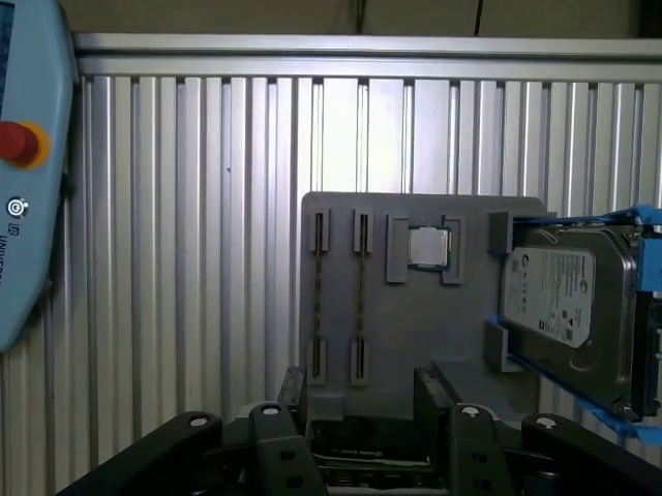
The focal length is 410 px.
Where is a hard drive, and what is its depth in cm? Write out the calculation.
Location: (565, 310)
Edges: (578, 395), (582, 223)
Size in pixels = √((582 − 578)² + (395 − 223)²) = 172 px
Actual size ≈ 10.2 cm
Depth = focal length × actual size / size in pixels = 410 × 10.2 / 172 = 24.3 cm
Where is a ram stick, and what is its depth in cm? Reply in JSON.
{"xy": [319, 299], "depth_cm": 34.8}
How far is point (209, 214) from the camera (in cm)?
35.5
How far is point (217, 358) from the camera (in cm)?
36.1
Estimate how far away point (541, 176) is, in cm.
35.1
